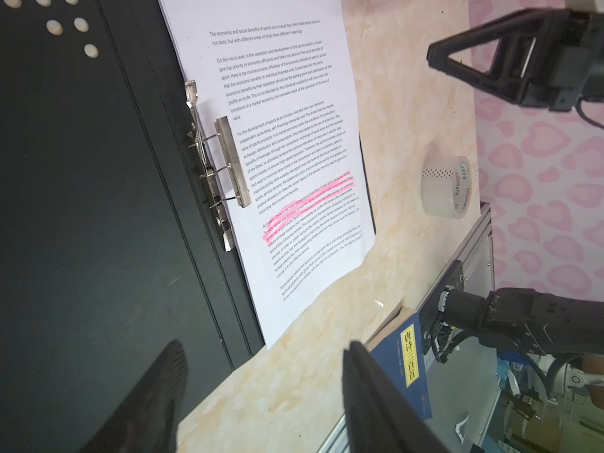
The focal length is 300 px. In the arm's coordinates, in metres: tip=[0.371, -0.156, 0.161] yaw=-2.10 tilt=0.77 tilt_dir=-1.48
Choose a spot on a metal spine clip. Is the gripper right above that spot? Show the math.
Metal spine clip: pixel (222, 126)
Going straight down, the gripper lands at: (127, 256)
Gap right in the image ≈ 0.063 m
Gap up in the image ≈ 0.089 m
Image right, in the arm's axes = (cos(yaw), sin(yaw)) = (cos(-2.10), sin(-2.10)) = (-0.505, -0.863)
Image up, in the arm's axes = (-sin(yaw), cos(yaw)) = (0.863, -0.505)
Move = gap right × image right + gap up × image up = 0.063 × (-0.505, -0.863) + 0.089 × (0.863, -0.505) = (0.045, -0.099) m
Goal = tip + move = (0.371, -0.156) + (0.045, -0.099) = (0.416, -0.255) m
Length of the move = √(0.045² + (-0.099)²) = 0.109 m
Lined up (within 0.02 m)? 0.109 ≥ 0.02, so no
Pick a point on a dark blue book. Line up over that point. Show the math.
Dark blue book: pixel (397, 355)
Going straight down, the gripper lands at: (127, 256)
Gap right in the image ≈ 0.370 m
Gap up in the image ≈ -0.199 m
Image right, in the arm's axes = (cos(yaw), sin(yaw)) = (cos(-2.10), sin(-2.10)) = (-0.505, -0.863)
Image up, in the arm's axes = (-sin(yaw), cos(yaw)) = (0.863, -0.505)
Move = gap right × image right + gap up × image up = 0.370 × (-0.505, -0.863) + (-0.199) × (0.863, -0.505) = (-0.359, -0.219) m
Goal = tip + move = (0.371, -0.156) + (-0.359, -0.219) = (0.012, -0.375) m
Length of the move = √((-0.359)² + (-0.219)²) = 0.421 m
Lined up before the move (within 0.02 m)? 0.421 ≥ 0.02, so no
